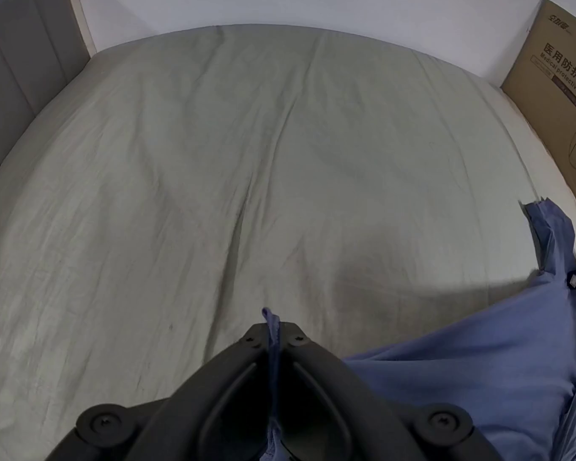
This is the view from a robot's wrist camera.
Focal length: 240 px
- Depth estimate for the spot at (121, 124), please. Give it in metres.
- Around 0.270 metres.
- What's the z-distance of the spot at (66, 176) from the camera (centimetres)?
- Around 22.3 centimetres.
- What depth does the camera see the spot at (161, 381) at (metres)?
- Around 0.143 metres.
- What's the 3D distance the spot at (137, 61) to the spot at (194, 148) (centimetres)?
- Around 38.8 centimetres.
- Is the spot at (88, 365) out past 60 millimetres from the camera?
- Yes.
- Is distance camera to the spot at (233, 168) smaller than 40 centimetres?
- Yes.
